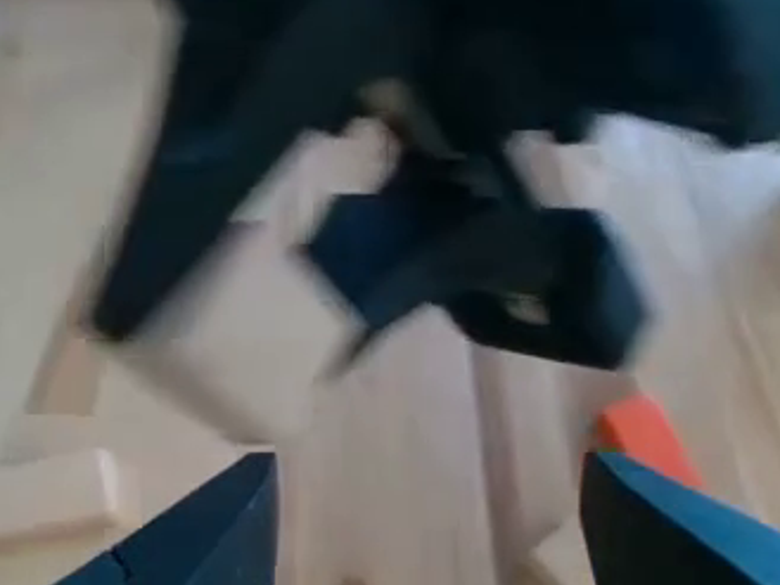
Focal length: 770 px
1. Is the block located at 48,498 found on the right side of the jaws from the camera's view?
No.
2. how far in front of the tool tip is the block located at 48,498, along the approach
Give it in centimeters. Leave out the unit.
18
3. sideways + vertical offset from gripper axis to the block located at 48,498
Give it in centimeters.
left: 14 / down: 12
